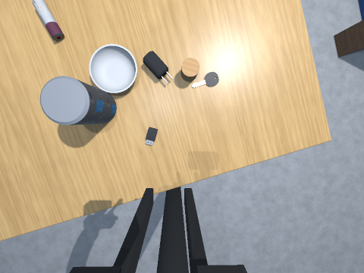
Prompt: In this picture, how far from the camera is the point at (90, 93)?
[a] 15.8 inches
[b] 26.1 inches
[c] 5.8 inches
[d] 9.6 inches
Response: d

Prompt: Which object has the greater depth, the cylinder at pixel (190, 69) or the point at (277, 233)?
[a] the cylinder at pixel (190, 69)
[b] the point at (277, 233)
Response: b

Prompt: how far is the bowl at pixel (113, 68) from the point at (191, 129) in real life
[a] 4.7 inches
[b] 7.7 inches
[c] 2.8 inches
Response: b

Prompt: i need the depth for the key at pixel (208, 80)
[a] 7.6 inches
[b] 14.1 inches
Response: b

